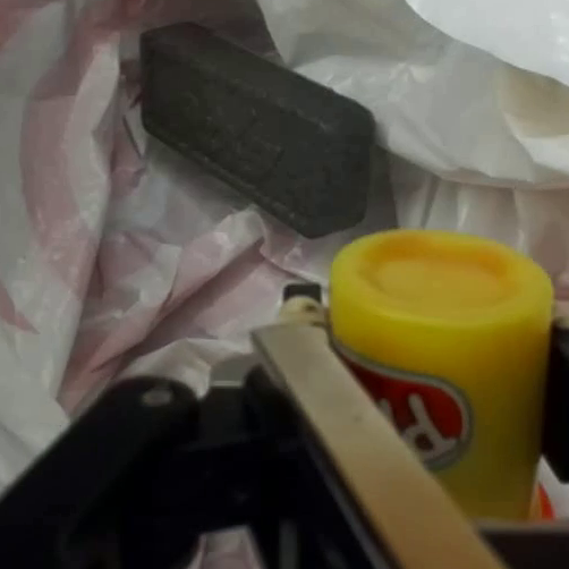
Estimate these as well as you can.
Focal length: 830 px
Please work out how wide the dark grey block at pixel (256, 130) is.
About 5.6cm.
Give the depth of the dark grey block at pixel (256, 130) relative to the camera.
About 33.1cm.
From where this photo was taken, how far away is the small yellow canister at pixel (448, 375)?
About 13.1cm.
